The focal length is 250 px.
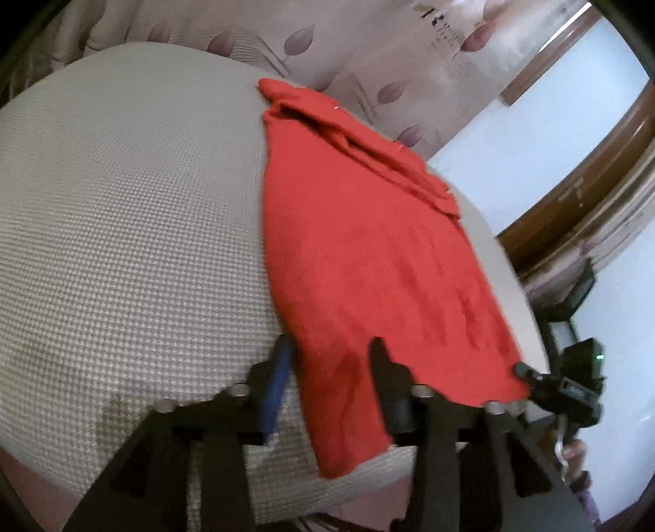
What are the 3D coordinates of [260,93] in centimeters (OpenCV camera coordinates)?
(-9.1, -24.9, 27.4)

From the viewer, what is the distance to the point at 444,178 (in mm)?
654

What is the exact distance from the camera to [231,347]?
0.361ft

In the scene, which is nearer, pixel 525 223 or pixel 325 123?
pixel 325 123

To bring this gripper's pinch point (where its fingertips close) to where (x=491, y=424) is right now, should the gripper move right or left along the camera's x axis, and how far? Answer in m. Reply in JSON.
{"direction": "right", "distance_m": 0.052}

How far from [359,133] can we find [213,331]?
1.092 feet

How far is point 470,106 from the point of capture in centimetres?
47.4

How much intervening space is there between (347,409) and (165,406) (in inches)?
3.57

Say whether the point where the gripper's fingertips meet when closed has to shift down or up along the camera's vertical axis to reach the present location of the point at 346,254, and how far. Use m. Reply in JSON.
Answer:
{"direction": "up", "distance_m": 0.051}

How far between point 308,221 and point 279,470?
0.155 meters

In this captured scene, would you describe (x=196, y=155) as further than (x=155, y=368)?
Yes

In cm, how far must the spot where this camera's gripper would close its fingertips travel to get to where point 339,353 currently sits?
1.1

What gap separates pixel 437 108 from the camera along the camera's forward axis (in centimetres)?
49.2

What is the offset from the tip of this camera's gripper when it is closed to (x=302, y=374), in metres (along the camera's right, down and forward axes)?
(-0.013, 0.017, -0.004)

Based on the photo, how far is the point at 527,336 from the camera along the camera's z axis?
412 millimetres

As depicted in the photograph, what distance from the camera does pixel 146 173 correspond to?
12.2 centimetres

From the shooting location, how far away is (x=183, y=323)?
0.101m

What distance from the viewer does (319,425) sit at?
0.114m

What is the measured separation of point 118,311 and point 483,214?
1005 mm

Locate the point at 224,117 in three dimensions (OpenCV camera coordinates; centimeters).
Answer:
(-10.0, -15.4, 19.7)

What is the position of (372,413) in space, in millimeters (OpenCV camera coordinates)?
(25, 76, 126)

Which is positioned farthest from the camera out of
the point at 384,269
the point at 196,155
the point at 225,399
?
the point at 384,269

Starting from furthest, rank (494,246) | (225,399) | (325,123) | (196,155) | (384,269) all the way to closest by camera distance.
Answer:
(494,246)
(325,123)
(384,269)
(196,155)
(225,399)

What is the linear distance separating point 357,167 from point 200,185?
0.196 meters

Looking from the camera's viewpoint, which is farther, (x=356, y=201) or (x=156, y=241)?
(x=356, y=201)

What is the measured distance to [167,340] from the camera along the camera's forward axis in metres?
0.093

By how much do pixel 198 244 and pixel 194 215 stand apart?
0.022 metres
